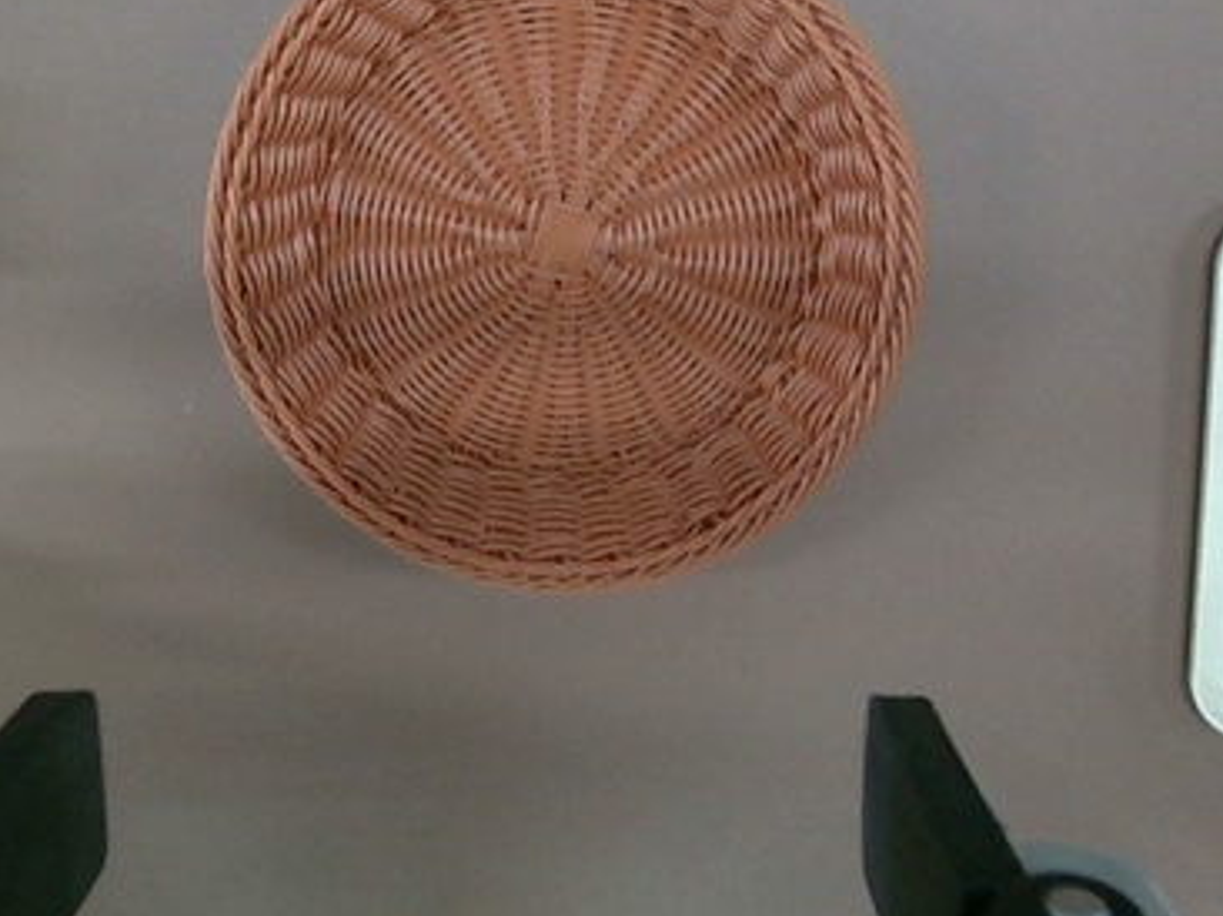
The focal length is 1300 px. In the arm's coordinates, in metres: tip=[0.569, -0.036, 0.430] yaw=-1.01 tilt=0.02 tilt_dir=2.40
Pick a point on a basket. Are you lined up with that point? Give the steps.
Basket: pixel (566, 229)
Going straight down, the gripper lands at: (571, 256)
Error right in the image ≈ -0.001 m
Error up in the image ≈ 0.013 m
Image right, in the arm's axes = (cos(yaw), sin(yaw)) = (cos(-1.01), sin(-1.01)) = (0.532, -0.847)
Image up, in the arm's axes = (-sin(yaw), cos(yaw)) = (0.847, 0.532)
Move = error right × image right + error up × image up = -0.001 × (0.532, -0.847) + 0.013 × (0.847, 0.532) = (0.010, 0.008) m
Target = tip + move = (0.569, -0.036) + (0.010, 0.008) = (0.579, -0.028) m
Distance to move = √(0.010² + 0.008²) = 0.013 m
Lined up (within 0.02 m)? 0.013 < 0.02, so yes
